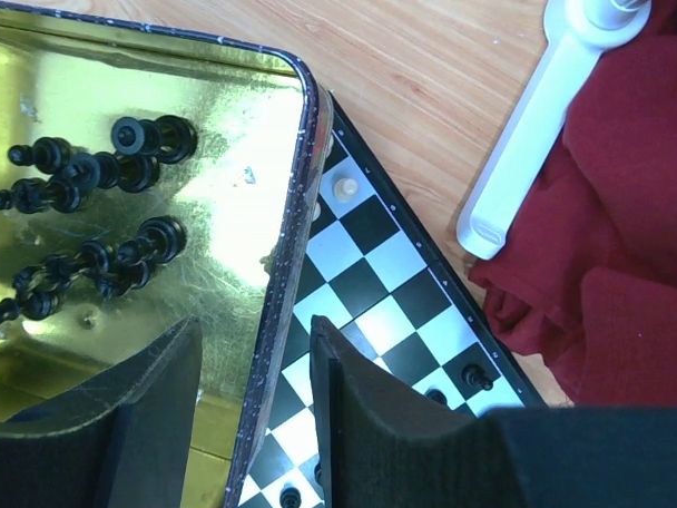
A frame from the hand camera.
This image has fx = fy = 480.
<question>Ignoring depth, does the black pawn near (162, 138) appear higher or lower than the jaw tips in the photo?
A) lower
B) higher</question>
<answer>B</answer>
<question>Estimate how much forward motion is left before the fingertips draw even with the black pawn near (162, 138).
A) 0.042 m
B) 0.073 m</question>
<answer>B</answer>
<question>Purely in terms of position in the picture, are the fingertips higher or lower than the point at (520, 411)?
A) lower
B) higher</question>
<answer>B</answer>
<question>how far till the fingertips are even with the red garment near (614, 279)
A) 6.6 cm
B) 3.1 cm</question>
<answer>A</answer>
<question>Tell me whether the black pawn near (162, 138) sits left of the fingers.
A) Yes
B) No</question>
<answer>A</answer>
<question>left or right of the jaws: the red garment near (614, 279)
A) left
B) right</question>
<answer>B</answer>
